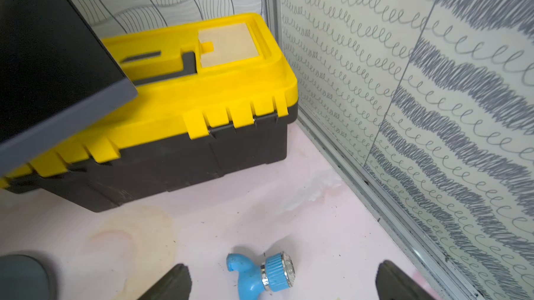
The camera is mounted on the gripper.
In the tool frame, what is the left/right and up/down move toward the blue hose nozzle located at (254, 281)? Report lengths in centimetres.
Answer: Aligning the claw with the blue hose nozzle located at (254, 281) in the gripper's own frame takes 3.2 cm left and 13.5 cm down.
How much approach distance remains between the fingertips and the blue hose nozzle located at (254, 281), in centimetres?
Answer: Estimated 8.8 cm.
